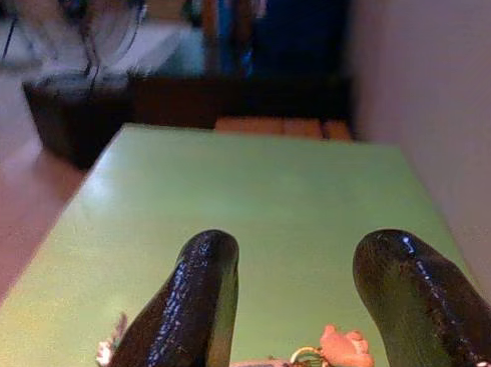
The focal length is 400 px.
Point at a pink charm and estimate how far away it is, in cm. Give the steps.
Position in the image: (346, 350)
Edges: (320, 342), (371, 356)
Size in pixels = √((371 − 320)² + (356 − 342)²) = 53 px
Real size ≈ 3.9 cm
Distance = focal length × real size / size in pixels = 400 × 3.9 / 53 = 29.4 cm
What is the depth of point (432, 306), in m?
0.069
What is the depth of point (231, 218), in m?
0.448
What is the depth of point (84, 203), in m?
0.444
